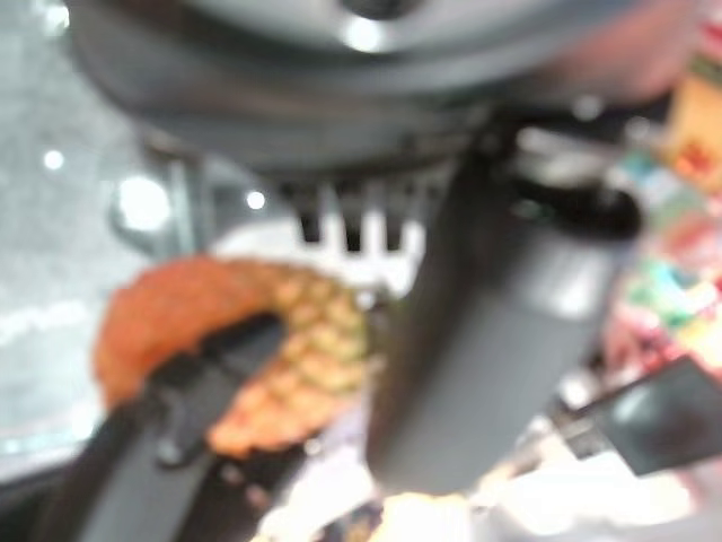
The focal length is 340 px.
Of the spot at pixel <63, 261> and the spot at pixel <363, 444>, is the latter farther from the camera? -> Nope.
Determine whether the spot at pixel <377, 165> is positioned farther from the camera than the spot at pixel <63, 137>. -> Nope.
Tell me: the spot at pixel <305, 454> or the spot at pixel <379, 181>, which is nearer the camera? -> The spot at pixel <379, 181>.
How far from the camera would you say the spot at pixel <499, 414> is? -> 6.5 cm.
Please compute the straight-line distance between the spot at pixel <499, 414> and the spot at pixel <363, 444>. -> 4.4 cm.
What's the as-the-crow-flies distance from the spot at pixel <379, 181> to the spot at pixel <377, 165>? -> 0.8 cm.
